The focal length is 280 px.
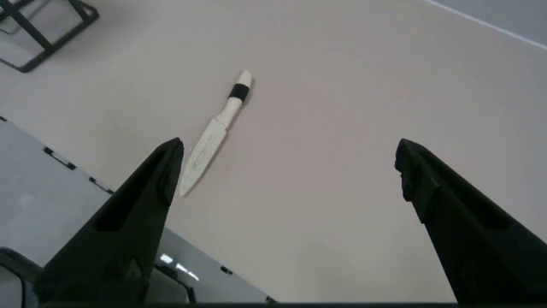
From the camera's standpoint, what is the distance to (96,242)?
0.235 ft

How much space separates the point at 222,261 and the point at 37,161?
1199 mm

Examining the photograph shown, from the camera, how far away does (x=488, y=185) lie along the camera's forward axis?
367mm

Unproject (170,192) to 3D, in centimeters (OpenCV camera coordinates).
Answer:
(-3.9, 1.4, 10.7)

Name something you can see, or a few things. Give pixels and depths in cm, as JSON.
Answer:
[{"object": "knife", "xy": [216, 136], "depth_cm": 36.7}]

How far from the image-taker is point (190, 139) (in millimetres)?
370

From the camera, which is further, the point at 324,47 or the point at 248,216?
the point at 324,47

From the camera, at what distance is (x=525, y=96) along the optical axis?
1.392 feet

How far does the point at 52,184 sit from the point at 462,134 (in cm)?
134.8

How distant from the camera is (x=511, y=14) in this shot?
1.535 ft

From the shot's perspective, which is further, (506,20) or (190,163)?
(506,20)

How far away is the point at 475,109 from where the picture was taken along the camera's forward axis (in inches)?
16.13

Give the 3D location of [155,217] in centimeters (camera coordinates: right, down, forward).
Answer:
(-3.9, 2.1, 9.4)

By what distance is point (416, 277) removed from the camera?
320 millimetres

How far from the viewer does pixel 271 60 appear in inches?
16.65

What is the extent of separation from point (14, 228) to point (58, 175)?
24.2 centimetres

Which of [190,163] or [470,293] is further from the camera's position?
[190,163]

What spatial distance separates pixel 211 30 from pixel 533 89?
51.5 cm
